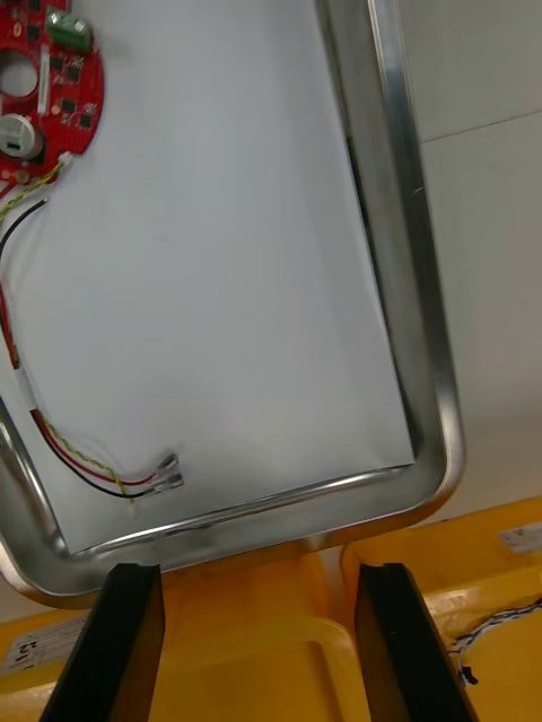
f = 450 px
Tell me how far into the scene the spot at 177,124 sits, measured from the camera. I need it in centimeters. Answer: I'd estimate 21.0 cm.
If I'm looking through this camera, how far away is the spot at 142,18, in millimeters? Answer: It's 197 mm away.
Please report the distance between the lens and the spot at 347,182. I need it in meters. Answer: 0.221 m.
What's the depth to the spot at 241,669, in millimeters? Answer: Approximately 300 mm.
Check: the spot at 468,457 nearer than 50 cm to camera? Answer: yes
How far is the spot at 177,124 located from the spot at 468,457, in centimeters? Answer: Looks like 24.5 cm.
